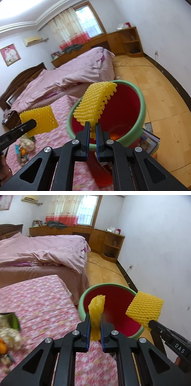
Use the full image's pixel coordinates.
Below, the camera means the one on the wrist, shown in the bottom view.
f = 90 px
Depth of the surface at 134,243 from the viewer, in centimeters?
148.2
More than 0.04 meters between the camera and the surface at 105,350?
yes
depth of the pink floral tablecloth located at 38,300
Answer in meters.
0.260
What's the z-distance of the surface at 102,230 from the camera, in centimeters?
227.1
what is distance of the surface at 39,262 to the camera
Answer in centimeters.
63.9
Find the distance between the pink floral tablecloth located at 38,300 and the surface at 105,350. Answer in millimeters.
280
